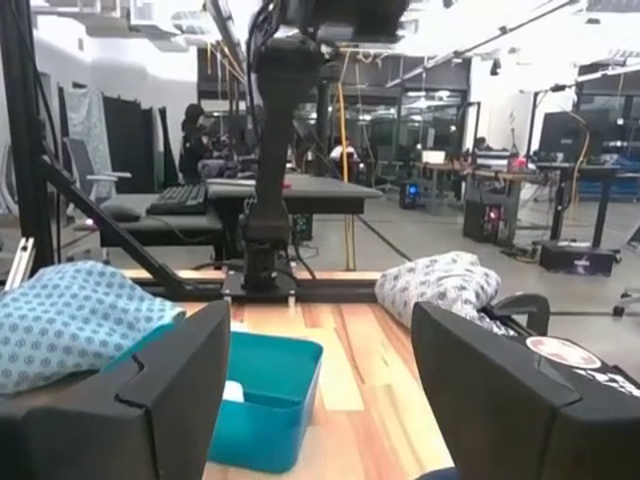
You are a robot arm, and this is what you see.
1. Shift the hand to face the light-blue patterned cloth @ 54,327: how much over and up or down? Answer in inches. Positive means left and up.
+10.0, -7.2
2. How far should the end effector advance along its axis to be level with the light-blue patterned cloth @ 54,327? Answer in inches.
11.4
